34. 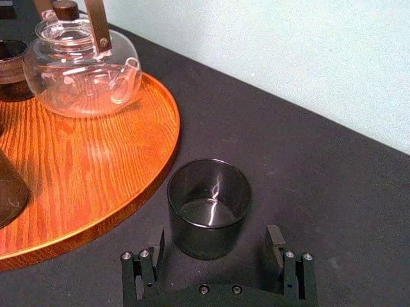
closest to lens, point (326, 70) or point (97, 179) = point (97, 179)
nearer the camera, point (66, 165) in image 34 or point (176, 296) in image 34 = point (176, 296) in image 34
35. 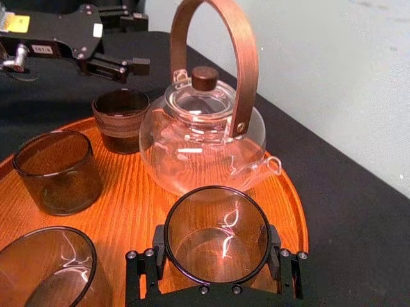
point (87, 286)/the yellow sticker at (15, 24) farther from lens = the yellow sticker at (15, 24)
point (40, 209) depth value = 24.9 centimeters
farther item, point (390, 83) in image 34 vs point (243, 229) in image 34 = point (390, 83) in image 34
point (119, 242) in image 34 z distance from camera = 21.9 centimeters
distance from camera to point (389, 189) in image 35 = 31.1 centimeters
